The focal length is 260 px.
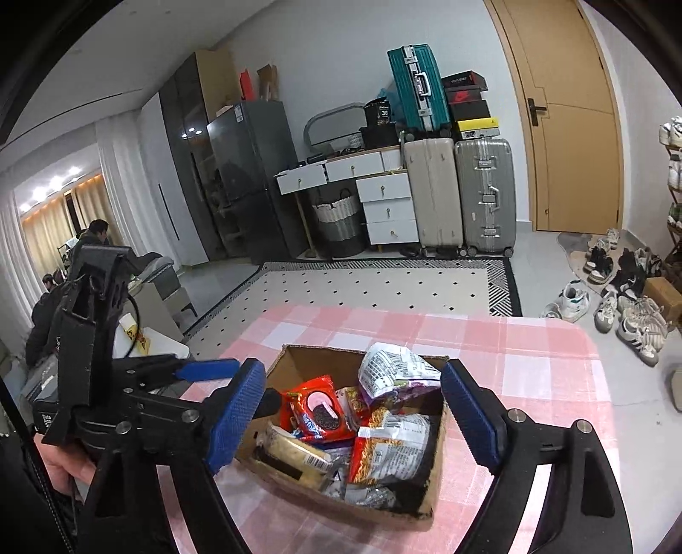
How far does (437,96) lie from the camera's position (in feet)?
4.121

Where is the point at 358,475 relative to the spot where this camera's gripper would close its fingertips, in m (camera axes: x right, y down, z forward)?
(0.004, 0.126, 0.065)

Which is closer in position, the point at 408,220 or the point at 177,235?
the point at 408,220

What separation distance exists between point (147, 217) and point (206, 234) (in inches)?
44.36

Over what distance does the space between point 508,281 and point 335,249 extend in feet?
4.636

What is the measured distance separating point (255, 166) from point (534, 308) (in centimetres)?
231.4

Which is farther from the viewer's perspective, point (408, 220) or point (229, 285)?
point (229, 285)

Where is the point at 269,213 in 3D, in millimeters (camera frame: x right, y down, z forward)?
(-761, -734, 2209)

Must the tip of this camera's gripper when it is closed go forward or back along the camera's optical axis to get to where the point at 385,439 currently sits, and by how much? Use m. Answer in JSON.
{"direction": "forward", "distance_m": 0.079}

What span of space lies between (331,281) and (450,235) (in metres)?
0.933

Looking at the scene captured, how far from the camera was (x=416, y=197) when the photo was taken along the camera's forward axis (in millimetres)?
1679

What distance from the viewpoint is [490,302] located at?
1.298 meters

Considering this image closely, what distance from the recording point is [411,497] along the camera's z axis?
0.208 m

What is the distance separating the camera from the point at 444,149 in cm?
140.2

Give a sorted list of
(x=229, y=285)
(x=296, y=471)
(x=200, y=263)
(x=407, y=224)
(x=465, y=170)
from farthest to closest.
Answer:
(x=200, y=263)
(x=229, y=285)
(x=407, y=224)
(x=465, y=170)
(x=296, y=471)

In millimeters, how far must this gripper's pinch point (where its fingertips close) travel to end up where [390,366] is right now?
112

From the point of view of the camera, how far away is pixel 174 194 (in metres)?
2.639

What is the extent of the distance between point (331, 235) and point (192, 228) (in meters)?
2.052

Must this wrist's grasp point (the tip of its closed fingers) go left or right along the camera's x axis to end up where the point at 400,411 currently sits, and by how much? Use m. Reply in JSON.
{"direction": "right", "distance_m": 0.048}

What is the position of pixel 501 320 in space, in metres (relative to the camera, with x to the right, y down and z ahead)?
(0.281, 0.049, 0.437)

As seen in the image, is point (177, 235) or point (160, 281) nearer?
point (160, 281)

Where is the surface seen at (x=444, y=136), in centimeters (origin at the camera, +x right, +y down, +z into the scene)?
(59.3, -103.1, 140.7)

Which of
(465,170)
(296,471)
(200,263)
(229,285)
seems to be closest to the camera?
(296,471)

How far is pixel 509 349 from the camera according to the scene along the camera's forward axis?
374 millimetres

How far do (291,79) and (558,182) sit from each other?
8.389 feet

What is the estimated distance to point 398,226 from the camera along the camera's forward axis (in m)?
1.865

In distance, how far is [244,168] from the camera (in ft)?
6.710
